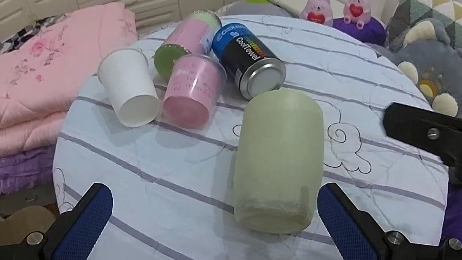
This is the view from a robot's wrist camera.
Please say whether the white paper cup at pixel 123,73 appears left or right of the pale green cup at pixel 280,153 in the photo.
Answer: left
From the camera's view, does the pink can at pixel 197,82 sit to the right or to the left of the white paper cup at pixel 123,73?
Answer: right
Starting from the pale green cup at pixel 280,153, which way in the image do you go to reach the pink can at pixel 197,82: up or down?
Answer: up
